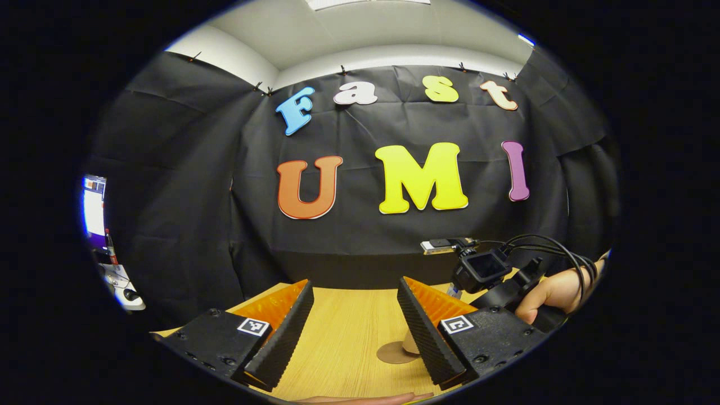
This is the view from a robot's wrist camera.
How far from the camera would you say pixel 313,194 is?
0.673 m.
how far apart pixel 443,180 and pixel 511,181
I'd say 0.328 m.
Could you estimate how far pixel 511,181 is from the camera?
The camera is 0.542 m from pixel 511,181.
